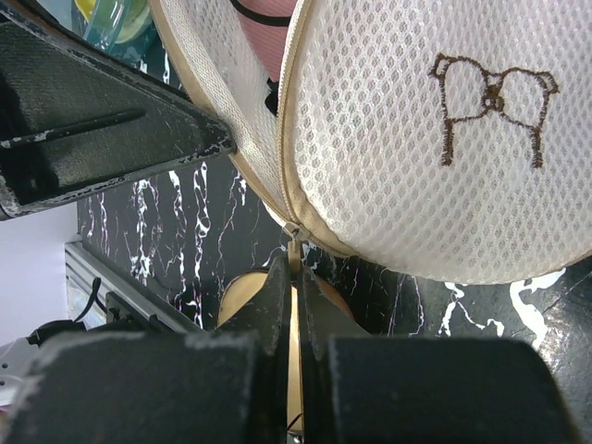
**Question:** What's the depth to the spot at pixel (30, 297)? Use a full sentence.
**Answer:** The depth of the spot at pixel (30, 297) is 71.7 centimetres.

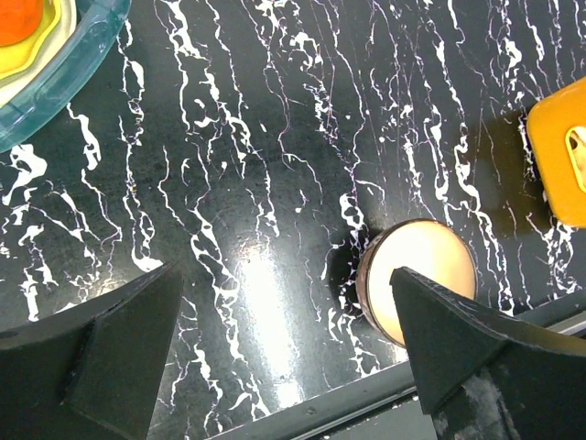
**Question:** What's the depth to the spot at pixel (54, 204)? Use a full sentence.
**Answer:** The depth of the spot at pixel (54, 204) is 31.8 centimetres.

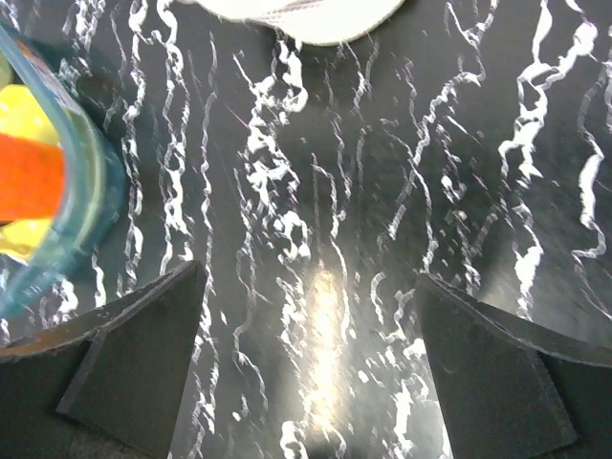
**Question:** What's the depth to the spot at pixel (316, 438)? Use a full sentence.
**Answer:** The depth of the spot at pixel (316, 438) is 33.0 centimetres.

